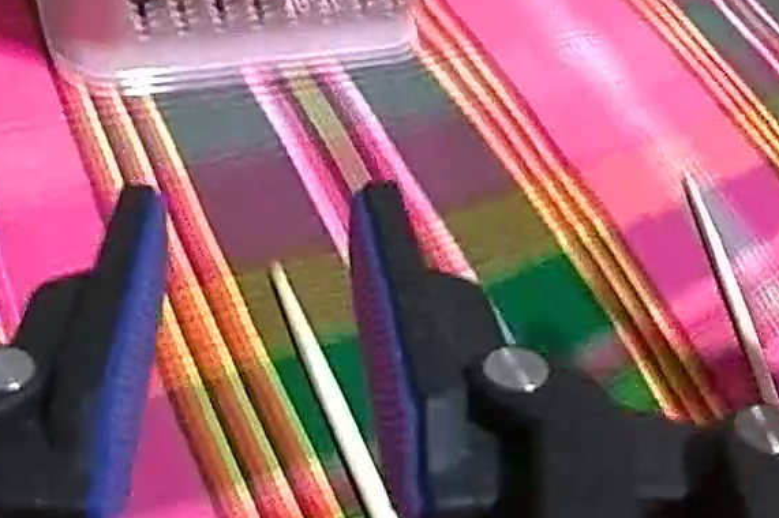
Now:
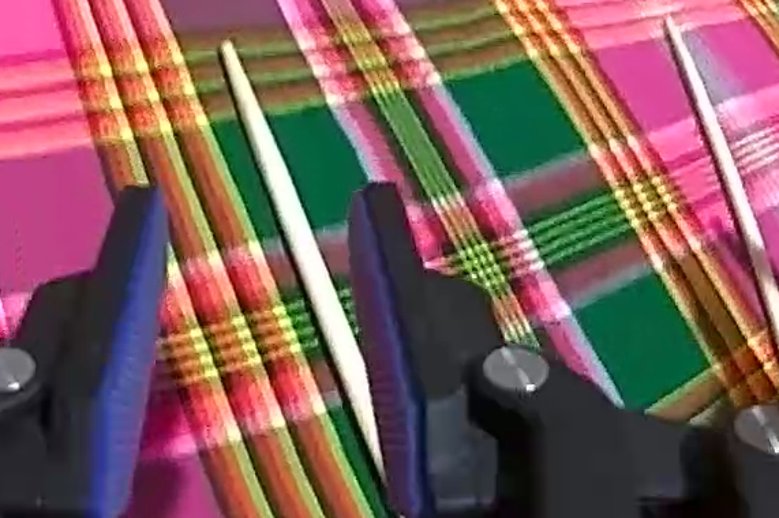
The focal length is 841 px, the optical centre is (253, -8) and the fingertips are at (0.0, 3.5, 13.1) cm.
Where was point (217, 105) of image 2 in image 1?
[273, 334]
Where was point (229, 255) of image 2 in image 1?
[293, 475]
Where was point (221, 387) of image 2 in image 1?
out of view
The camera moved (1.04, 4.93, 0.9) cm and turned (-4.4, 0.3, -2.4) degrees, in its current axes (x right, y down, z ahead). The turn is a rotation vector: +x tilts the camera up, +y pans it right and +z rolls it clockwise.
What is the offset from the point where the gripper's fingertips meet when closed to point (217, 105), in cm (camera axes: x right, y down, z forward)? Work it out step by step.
Same point in image 1: (273, 334)
Lens distortion: too large to triangulate
Estimated depth ≈ 22.2 cm
Right of the camera = (x − centre x) × depth / focal length = (217 − 253) × 22.2 / 841 = -1.0 cm
Down from the camera = (y − centre y) × depth / focal length = (105 − (-8)) × 22.2 / 841 = 3.0 cm
From the fingertips = (right, down, depth) − fingertips = (-1.0, 3.0, 22.2) − (0.0, 3.5, 13.1) = (-1.0, -0.5, 9.1) cm
Would the fingertips close on that exact spot? no
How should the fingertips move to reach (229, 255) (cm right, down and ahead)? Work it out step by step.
Same point in image 1: (293, 475)
Lens distortion: too large to triangulate
Estimated depth ≈ 19.1 cm
Right of the camera ≈ -0.6 cm
Down from the camera ≈ 6.2 cm
From the fingertips = (right, down, depth) − fingertips = (-0.6, 6.2, 19.1) − (0.0, 3.5, 13.1) = (-0.6, 2.7, 6.0) cm
Would the fingertips close on that exact spot? no
